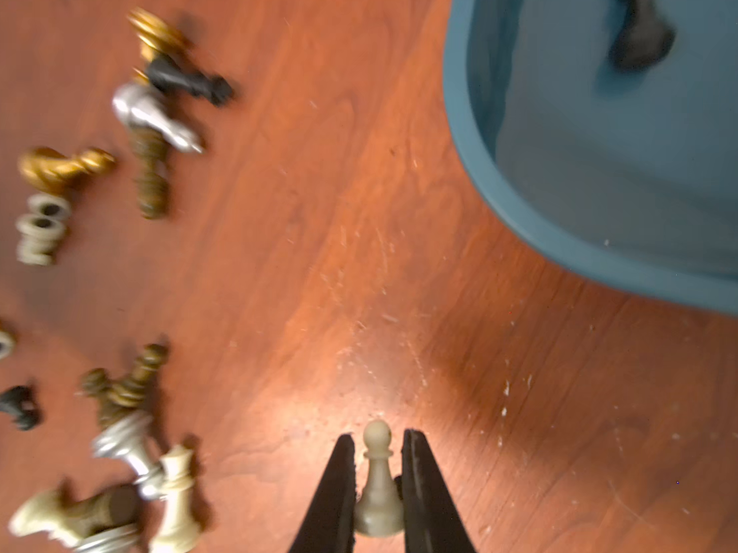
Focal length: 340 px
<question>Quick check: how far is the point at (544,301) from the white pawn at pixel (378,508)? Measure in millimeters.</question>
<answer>Around 91 mm</answer>
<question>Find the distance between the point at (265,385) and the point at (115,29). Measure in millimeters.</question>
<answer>Around 212 mm</answer>
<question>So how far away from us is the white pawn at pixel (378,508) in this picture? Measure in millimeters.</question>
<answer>Around 84 mm</answer>
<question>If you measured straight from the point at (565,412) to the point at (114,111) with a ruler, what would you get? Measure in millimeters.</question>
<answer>Around 269 mm</answer>
